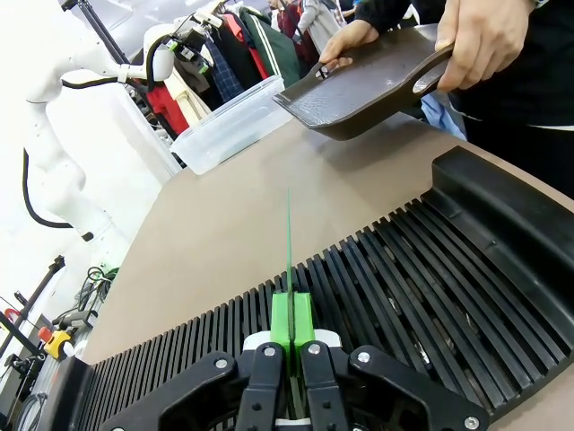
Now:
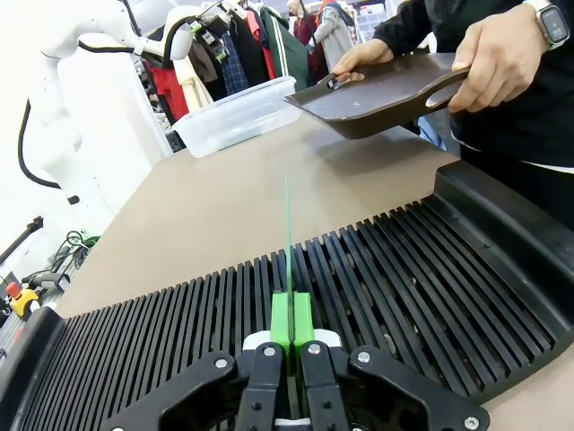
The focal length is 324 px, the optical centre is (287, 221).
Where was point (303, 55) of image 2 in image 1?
[290, 48]
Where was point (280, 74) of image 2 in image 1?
[271, 72]
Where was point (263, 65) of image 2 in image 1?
[252, 65]
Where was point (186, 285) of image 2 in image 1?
[197, 320]
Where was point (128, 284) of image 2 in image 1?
[147, 320]
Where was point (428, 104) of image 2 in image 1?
[415, 90]
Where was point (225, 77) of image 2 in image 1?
[217, 84]
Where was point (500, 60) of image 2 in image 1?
[484, 31]
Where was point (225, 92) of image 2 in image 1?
[221, 99]
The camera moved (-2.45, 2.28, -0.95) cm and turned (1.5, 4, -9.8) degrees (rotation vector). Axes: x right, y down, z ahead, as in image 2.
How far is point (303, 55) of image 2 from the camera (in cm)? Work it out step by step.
Same point in image 1: (290, 48)
Lens distortion: too large to triangulate
Depth by eye ≈ 175.5 cm
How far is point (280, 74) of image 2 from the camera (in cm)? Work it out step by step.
Same point in image 1: (271, 72)
Lens distortion: too large to triangulate
Depth by eye ≈ 171.3 cm
